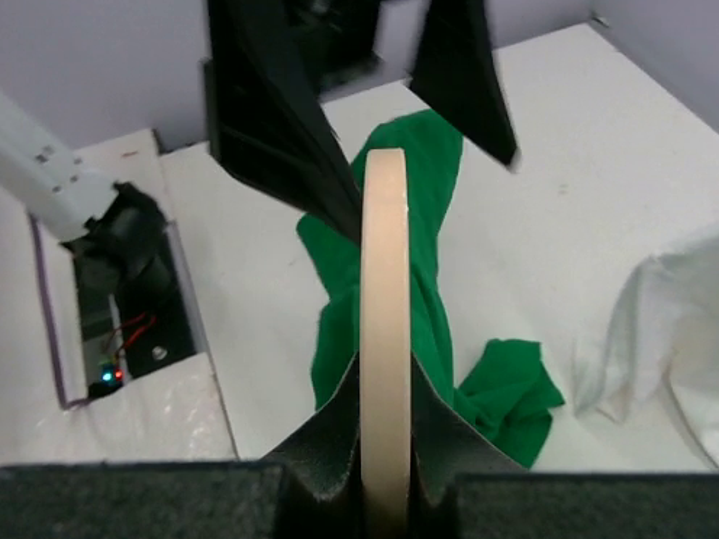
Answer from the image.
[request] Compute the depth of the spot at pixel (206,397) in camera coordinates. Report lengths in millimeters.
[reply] 577 mm
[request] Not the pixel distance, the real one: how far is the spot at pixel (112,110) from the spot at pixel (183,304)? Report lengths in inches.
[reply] 12.9 in
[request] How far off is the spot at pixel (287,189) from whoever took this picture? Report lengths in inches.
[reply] 9.6 in
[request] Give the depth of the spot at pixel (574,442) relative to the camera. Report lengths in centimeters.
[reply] 51.1 cm
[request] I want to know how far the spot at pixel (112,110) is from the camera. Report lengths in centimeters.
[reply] 79.3 cm
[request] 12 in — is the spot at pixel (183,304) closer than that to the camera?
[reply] no
